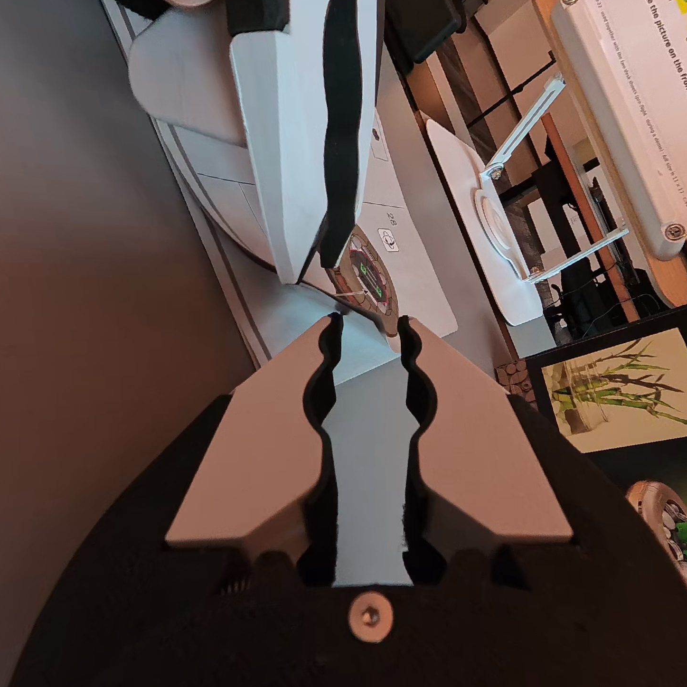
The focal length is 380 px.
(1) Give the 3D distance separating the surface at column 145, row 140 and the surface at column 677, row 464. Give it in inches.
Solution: Best guess: 12.0 inches.
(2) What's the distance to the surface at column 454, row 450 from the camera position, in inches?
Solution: Roughly 3.0 inches from the viewpoint.
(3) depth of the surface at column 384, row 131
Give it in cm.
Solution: It's about 30.0 centimetres away.
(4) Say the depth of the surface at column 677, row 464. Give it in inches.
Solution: I'd estimate 8.0 inches.
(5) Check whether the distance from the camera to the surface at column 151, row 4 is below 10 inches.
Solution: yes
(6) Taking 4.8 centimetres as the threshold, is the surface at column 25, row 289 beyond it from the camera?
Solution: yes
